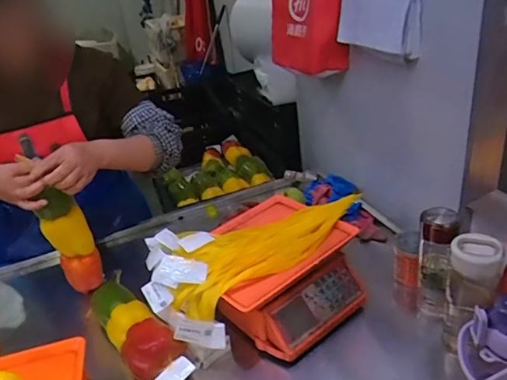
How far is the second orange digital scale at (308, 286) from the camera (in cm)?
88.5
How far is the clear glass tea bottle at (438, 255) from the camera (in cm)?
79.3
